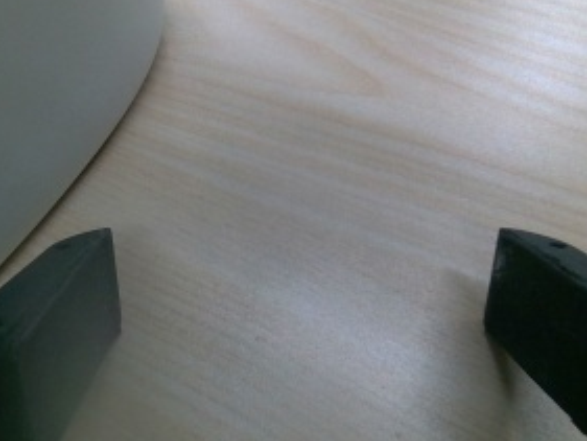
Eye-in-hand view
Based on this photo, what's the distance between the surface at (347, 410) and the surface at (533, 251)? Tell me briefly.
It's about 2 inches.

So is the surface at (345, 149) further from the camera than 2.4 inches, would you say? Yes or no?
Yes.

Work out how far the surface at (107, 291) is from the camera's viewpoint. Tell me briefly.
3 inches or so.

